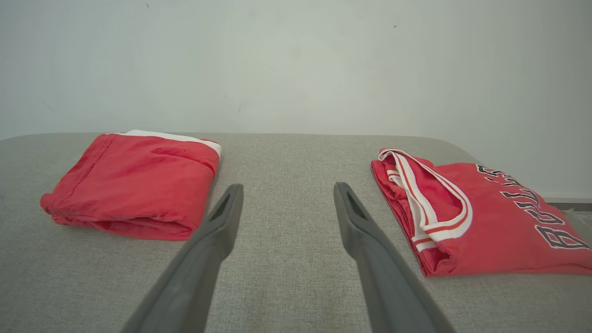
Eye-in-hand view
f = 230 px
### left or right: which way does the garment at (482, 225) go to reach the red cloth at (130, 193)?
left

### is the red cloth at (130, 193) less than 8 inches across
Yes

